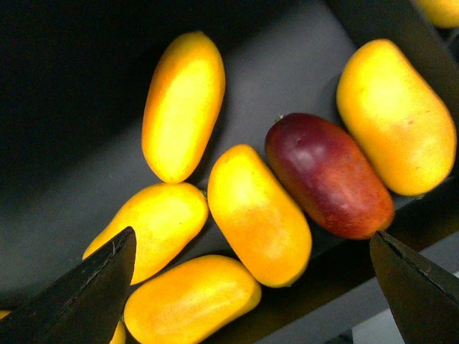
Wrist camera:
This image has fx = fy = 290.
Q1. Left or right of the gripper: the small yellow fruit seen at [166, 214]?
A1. Left

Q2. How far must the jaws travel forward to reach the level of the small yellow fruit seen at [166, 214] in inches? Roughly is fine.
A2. 4 inches

